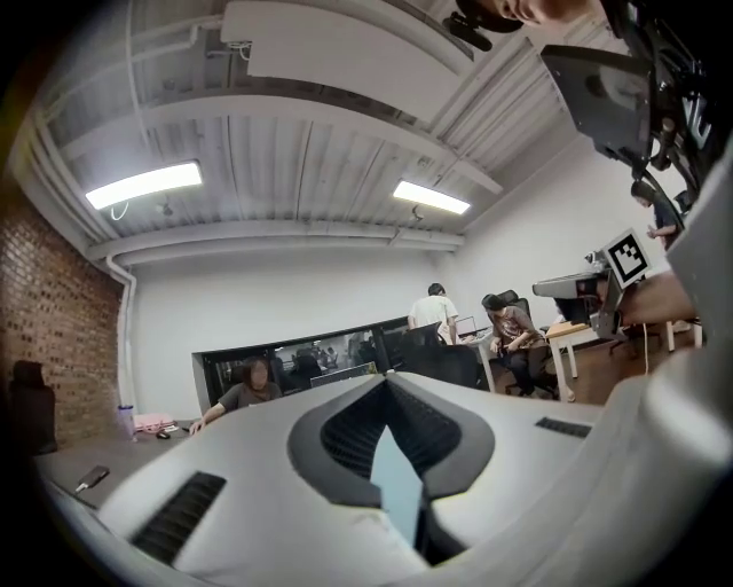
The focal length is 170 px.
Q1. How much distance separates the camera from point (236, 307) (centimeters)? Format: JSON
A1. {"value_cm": 171.5}

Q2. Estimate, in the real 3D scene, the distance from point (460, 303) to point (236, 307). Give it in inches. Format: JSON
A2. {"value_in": 134.0}

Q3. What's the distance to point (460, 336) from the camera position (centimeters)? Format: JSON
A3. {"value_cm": 213.4}

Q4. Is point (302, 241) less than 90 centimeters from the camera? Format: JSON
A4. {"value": false}

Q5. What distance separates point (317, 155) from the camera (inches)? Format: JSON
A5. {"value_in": 52.5}

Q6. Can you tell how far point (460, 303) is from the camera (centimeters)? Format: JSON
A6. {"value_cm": 290.6}

